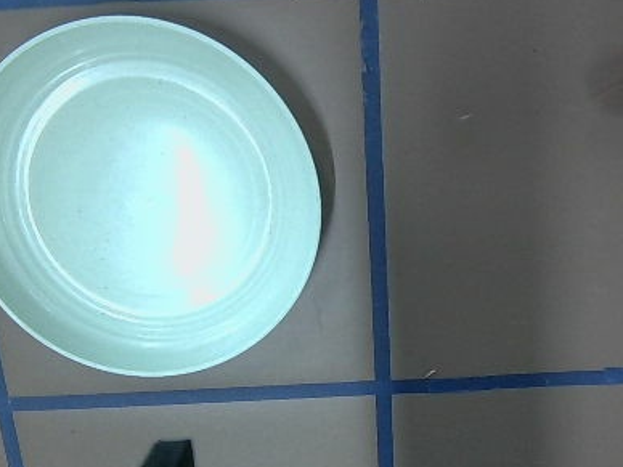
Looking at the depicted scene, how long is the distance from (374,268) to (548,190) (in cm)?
11.0

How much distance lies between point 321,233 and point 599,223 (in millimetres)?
161

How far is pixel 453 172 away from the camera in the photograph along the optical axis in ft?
1.390

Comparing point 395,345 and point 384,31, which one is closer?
point 384,31

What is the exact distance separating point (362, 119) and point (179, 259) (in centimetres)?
13.3

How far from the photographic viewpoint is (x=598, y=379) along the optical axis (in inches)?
17.76

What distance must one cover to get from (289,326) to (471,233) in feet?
0.401

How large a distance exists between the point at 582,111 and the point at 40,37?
28.8 centimetres

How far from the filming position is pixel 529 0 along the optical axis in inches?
15.61

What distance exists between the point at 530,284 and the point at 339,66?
0.169m

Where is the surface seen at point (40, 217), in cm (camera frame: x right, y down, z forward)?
(-15.3, -0.9, 44.0)

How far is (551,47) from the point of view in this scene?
40.2 cm

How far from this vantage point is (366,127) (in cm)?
42.0

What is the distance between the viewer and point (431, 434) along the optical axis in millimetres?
469

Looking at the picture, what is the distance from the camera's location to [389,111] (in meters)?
0.417

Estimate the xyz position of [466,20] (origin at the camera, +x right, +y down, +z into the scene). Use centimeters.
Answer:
(8.3, -11.4, 40.2)

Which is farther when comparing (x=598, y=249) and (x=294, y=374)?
(x=294, y=374)

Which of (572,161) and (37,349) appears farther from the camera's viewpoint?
(37,349)

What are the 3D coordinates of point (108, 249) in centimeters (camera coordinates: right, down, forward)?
(-11.7, 1.0, 44.3)

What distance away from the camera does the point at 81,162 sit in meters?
0.431

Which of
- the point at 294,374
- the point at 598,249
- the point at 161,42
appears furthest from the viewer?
the point at 294,374

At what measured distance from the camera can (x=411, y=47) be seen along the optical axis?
0.407m

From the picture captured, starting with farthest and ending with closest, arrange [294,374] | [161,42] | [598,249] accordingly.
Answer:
[294,374] > [598,249] > [161,42]
